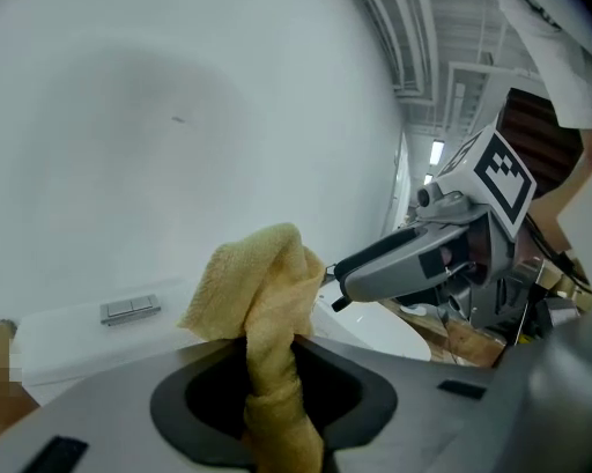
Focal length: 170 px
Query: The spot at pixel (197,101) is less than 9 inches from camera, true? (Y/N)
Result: N
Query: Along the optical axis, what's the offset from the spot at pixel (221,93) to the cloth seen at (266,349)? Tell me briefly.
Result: Depth difference is -10.6 inches.
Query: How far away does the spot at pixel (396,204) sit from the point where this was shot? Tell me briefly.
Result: I'd estimate 105.8 inches.
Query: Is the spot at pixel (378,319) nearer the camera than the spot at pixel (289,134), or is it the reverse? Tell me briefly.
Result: The spot at pixel (289,134) is in front.
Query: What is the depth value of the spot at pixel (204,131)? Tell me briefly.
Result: About 13.5 inches from the camera.
